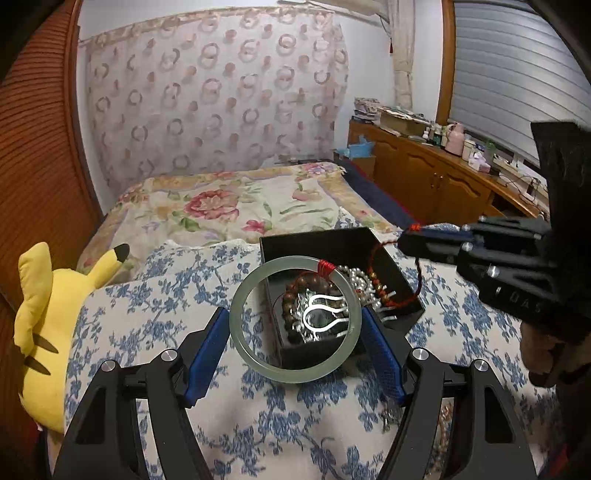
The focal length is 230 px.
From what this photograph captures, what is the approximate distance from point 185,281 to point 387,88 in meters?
2.452

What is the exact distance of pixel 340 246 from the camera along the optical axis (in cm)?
26.4

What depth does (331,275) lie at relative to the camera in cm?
12.5

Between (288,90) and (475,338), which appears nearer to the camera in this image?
(475,338)

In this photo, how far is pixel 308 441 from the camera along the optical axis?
13.4 cm

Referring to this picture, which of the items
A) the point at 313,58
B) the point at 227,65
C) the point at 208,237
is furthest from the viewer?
the point at 313,58

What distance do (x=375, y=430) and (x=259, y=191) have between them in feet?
3.497

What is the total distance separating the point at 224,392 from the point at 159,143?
1980mm

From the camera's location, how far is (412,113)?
1385 millimetres

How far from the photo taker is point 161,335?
199 millimetres

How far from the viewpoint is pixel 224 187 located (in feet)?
3.631

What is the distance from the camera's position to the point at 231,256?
0.662m

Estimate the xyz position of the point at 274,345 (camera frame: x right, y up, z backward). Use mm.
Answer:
(-20, -90, -203)

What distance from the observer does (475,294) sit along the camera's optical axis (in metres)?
0.251

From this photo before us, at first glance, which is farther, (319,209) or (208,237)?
(319,209)

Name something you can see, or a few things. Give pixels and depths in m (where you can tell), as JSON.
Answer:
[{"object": "black jewelry box", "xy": [369, 246], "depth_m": 0.255}, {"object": "brown bead bracelet", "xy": [292, 295]}, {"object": "red string bracelet", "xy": [392, 288]}, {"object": "pale green jade bangle", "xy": [236, 325]}, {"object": "wooden cabinet", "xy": [443, 174], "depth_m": 1.168}, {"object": "floral bedspread", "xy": [236, 207], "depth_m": 0.953}]

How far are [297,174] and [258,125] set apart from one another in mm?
863

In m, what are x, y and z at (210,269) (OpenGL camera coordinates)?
(-0.107, -0.023, -0.273)
